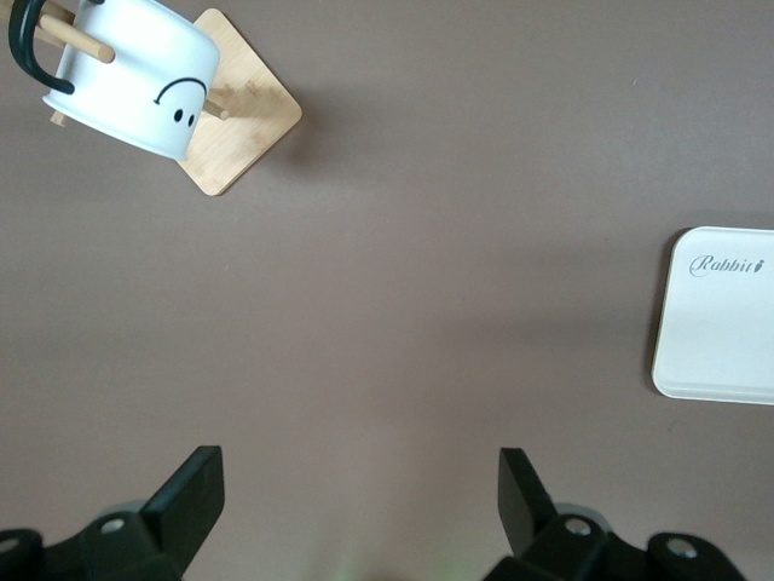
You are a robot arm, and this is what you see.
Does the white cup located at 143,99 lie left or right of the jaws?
Left.
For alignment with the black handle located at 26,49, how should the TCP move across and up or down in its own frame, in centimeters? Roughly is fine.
Left: 20 cm, then up: 19 cm.
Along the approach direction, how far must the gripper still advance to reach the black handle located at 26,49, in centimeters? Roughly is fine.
12 cm.
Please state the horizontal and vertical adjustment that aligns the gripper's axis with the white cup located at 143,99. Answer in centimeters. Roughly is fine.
Left: 15 cm, then up: 18 cm.
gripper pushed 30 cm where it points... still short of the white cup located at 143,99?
Nope.
